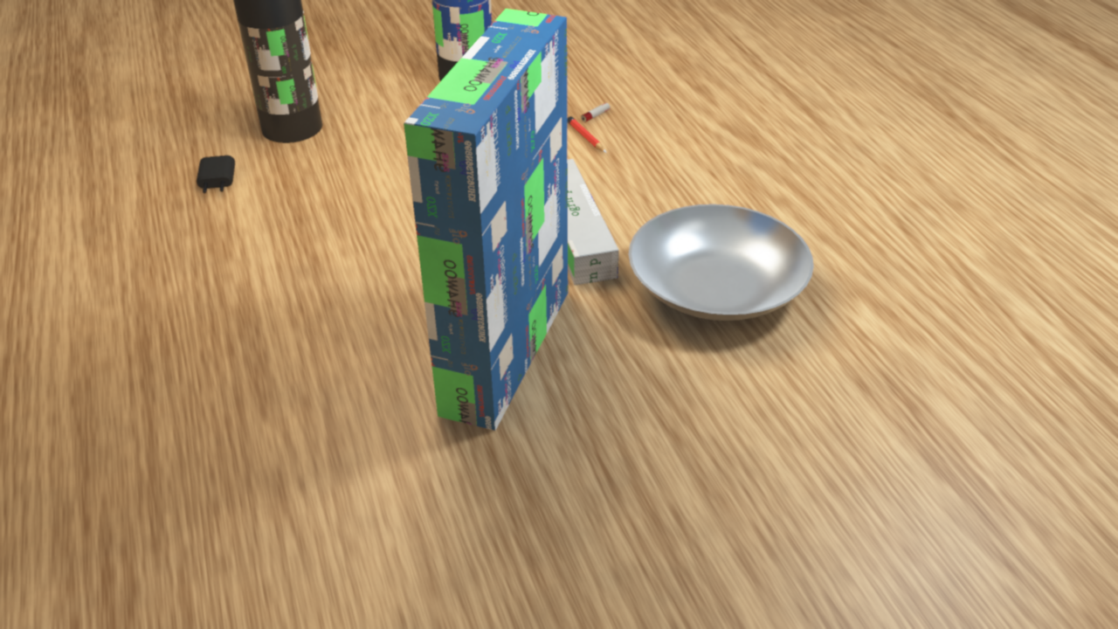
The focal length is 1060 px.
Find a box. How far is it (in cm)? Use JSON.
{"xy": [493, 211], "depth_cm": 81.0}
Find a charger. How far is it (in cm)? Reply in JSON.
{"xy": [216, 172], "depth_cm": 122.8}
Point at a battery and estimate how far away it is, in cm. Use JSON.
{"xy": [595, 112], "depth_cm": 134.6}
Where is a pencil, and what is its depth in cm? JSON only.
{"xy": [585, 134], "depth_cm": 130.7}
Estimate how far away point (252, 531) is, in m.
0.85
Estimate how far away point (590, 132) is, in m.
1.33
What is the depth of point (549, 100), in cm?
89.0
